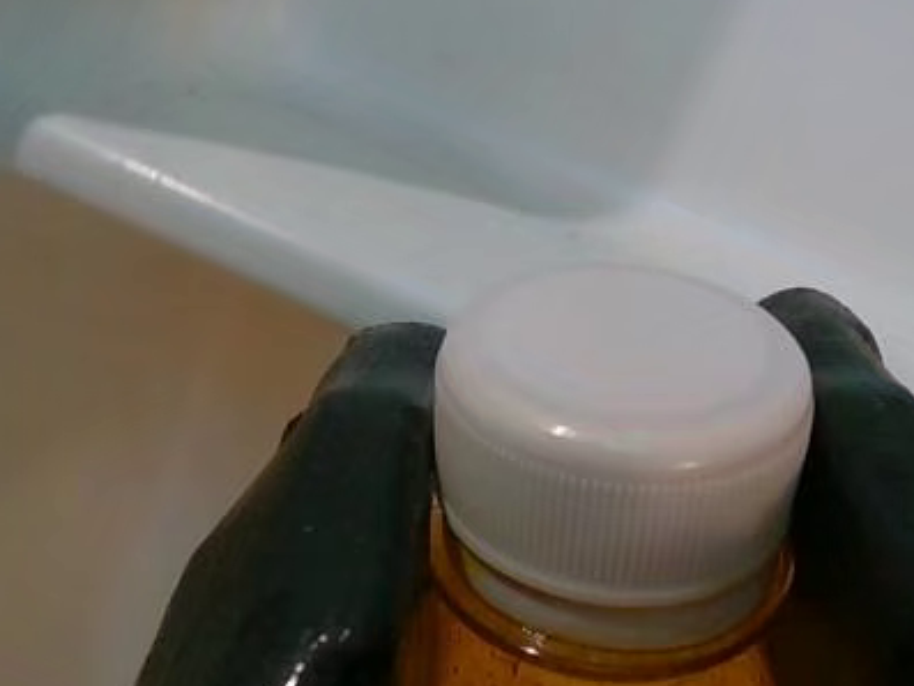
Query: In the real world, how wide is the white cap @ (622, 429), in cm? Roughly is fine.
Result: 3cm.
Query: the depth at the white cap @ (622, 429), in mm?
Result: 64mm.
